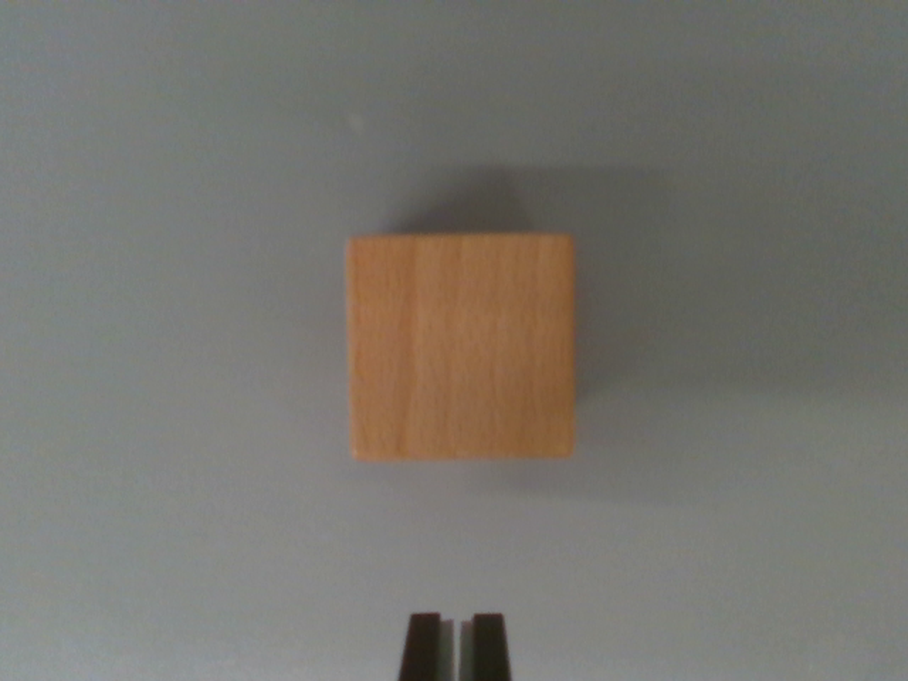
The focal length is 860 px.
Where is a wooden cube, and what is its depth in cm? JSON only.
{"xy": [463, 349], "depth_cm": 16.6}
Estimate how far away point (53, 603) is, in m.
0.21
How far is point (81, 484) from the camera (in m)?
0.21
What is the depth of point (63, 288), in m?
0.21
